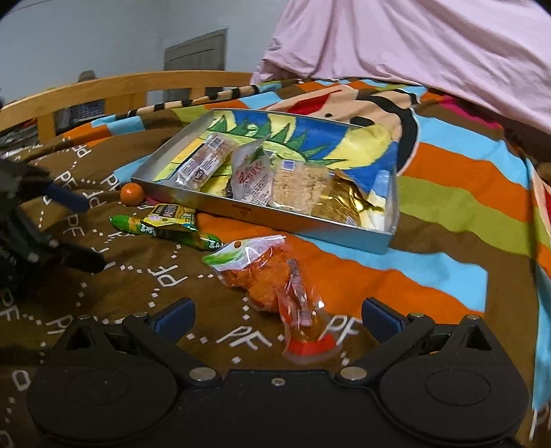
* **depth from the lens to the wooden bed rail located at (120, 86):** 470 mm.
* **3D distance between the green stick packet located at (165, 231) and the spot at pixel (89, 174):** 180 mm.
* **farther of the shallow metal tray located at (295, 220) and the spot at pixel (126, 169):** The spot at pixel (126, 169).
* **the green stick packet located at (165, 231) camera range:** 246 mm.
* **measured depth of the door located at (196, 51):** 1406 mm.
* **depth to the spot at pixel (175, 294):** 187 mm.
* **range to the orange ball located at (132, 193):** 291 mm.
